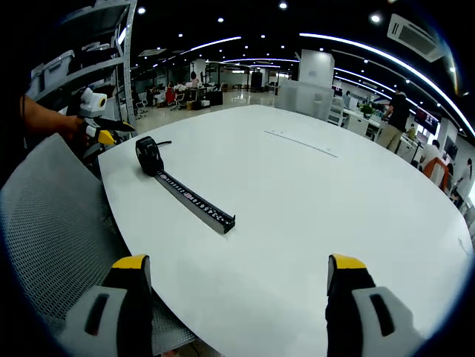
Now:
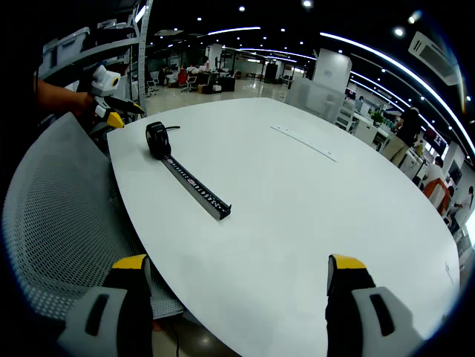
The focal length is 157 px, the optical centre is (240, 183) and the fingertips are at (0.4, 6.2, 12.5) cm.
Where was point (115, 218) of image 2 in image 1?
[109, 241]
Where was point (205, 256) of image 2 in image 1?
[210, 270]
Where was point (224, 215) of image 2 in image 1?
[228, 228]
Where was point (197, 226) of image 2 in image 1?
[199, 240]
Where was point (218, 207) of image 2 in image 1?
[221, 219]
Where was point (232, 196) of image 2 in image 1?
[233, 207]
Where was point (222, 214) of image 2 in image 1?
[226, 227]
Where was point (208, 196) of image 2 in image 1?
[208, 209]
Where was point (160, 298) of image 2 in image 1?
[168, 329]
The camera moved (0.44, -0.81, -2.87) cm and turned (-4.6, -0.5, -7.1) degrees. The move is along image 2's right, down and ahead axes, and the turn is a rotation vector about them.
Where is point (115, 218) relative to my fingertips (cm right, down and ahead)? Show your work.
Match in image 1: (109, 241)
Lens distortion: too large to triangulate
Depth ~ 22.7 cm
Right of the camera ~ -24.2 cm
Down from the camera ~ 6.7 cm
Offset = (right, down, depth) - fingertips = (-24.2, 6.7, 22.7) - (0.4, 6.2, 12.5) = (-24.6, 0.5, 10.2) cm
Would the fingertips close on that exact spot? no
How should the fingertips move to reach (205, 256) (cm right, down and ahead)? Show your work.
Match in image 1: (210, 270)
Lens distortion: too large to triangulate
Depth ~ 21.1 cm
Right of the camera ~ -5.1 cm
Down from the camera ~ 10.8 cm
Offset = (right, down, depth) - fingertips = (-5.1, 10.8, 21.1) - (0.4, 6.2, 12.5) = (-5.5, 4.6, 8.6) cm
Would the fingertips close on that exact spot? no
